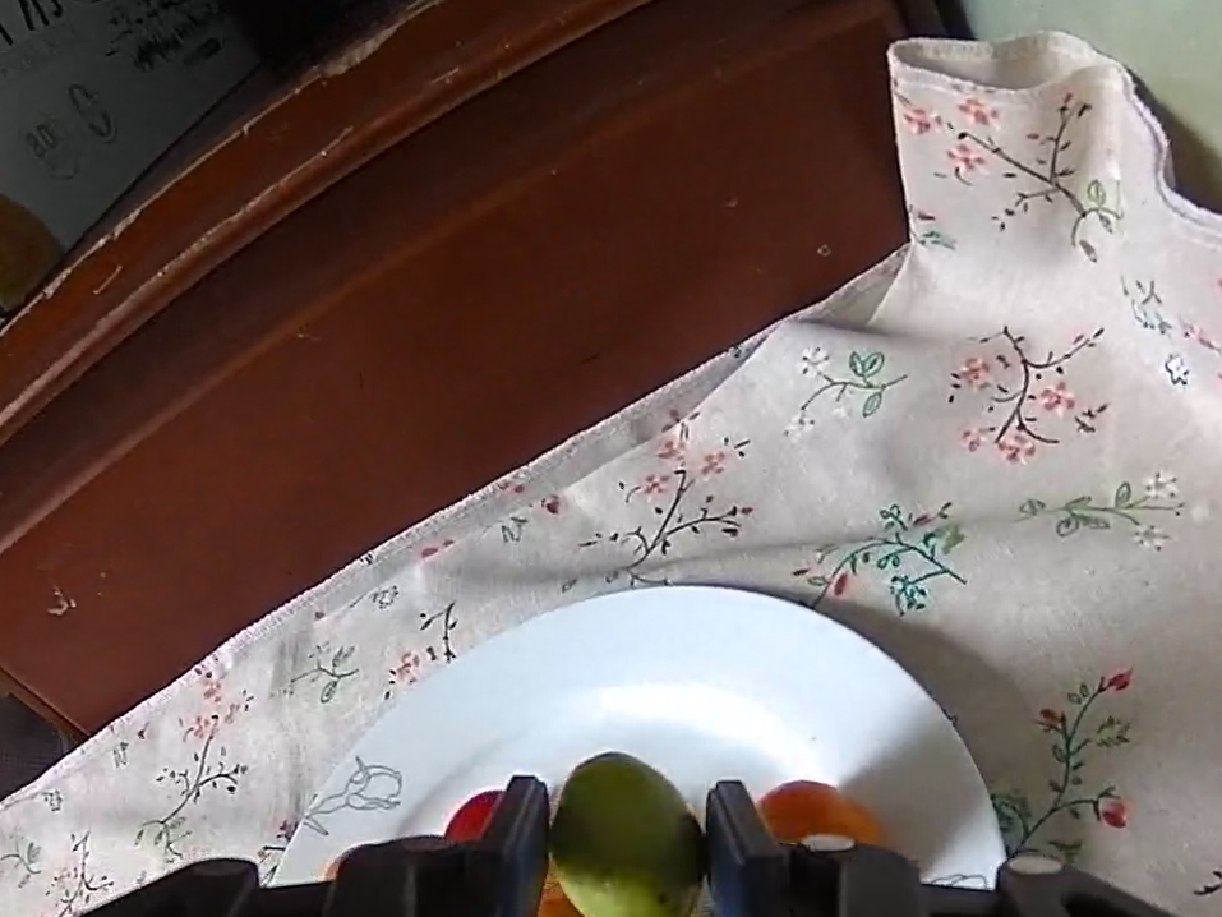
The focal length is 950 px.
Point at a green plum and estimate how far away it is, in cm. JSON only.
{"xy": [623, 834], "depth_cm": 13.1}
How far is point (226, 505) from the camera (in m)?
0.320
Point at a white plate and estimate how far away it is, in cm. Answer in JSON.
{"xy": [715, 685], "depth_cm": 23.8}
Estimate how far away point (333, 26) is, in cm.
37.6
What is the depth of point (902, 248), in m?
0.298
